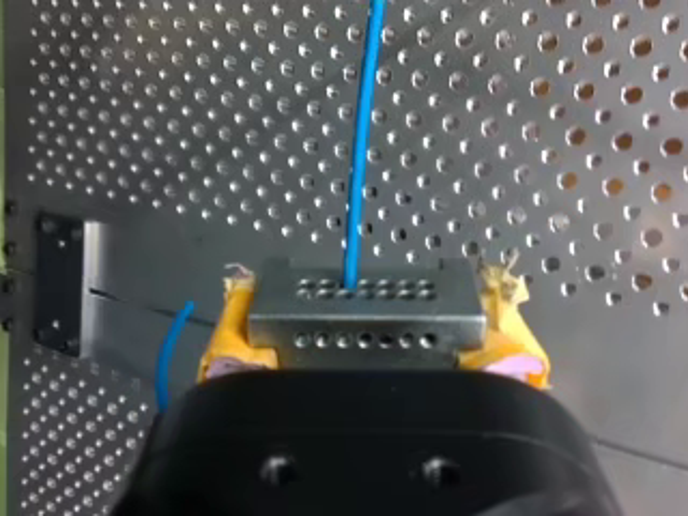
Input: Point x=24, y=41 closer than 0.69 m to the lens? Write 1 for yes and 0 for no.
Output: 1
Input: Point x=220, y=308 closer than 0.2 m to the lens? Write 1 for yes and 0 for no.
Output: 0
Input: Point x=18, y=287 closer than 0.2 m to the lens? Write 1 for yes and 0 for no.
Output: 0
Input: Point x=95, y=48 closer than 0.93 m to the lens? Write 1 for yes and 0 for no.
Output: 1
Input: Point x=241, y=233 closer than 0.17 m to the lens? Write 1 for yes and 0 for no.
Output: 0
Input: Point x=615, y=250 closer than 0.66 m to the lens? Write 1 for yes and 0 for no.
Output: 1
